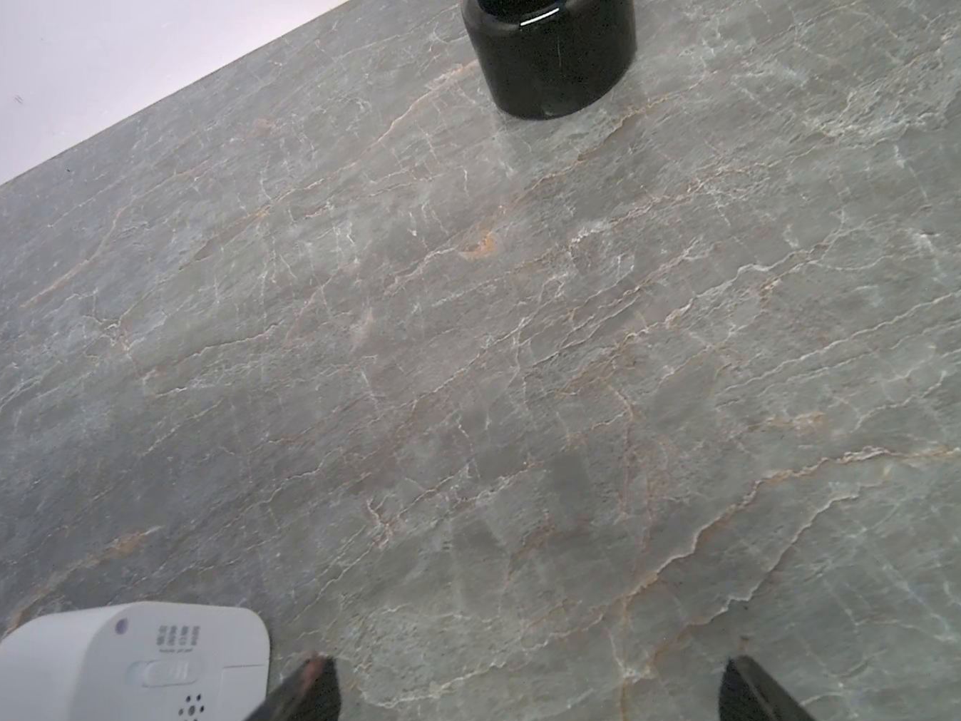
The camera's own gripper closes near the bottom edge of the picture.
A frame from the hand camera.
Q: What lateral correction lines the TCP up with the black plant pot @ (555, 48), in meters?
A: right: 0.014
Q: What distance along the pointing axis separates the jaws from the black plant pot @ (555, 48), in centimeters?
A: 23.3
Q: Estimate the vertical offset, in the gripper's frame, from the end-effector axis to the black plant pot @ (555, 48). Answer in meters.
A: up: 0.135
